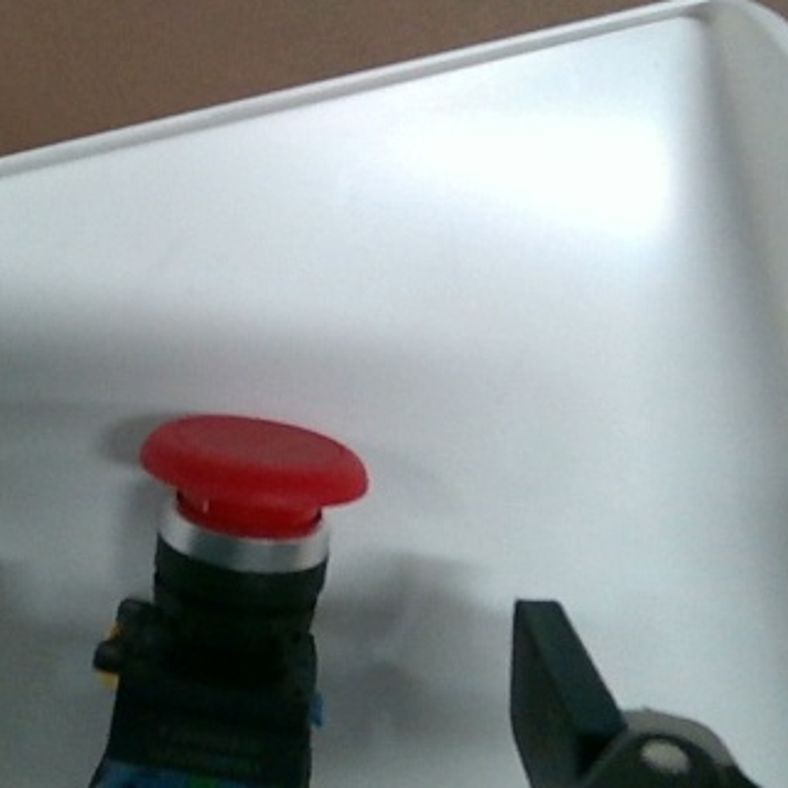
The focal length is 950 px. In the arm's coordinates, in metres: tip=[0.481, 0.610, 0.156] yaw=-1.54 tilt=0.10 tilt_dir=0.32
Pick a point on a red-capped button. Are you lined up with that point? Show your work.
Red-capped button: at (249, 524)
Spot straight below the gripper: (250, 626)
Error right in the picture ≈ 0.000 m
Error up in the picture ≈ 0.018 m
Picture right, in the arm's axes = (cos(yaw), sin(yaw)) = (cos(-1.54), sin(-1.54)) = (0.031, -1.000)
Picture up, in the arm's axes = (-sin(yaw), cos(yaw)) = (1.000, 0.031)
Move = error right × picture right + error up × picture up = 0.000 × (0.031, -1.000) + 0.018 × (1.000, 0.031) = (0.018, 0.001) m
New position = tip + move = (0.481, 0.610) + (0.018, 0.001) = (0.499, 0.611) m
Distance to move = √(0.018² + 0.001²) = 0.018 m
Lined up (within 0.02 m)? 0.018 < 0.02, so yes
